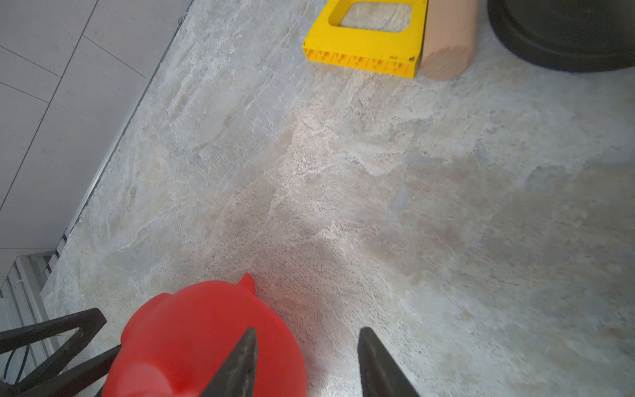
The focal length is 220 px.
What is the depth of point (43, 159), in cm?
34.5
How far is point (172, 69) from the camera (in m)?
0.296
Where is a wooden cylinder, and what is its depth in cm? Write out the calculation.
Position in the image: (446, 41)
Opposite edges: (424, 36), (474, 41)
Span in the image = √((474 - 424)² + (41 - 36)²) = 50 px
Actual span ≈ 3.2 cm
Distance from the camera = focal length × actual span / span in the image = 220 × 3.2 / 50 = 14.1 cm
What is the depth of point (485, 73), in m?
0.159
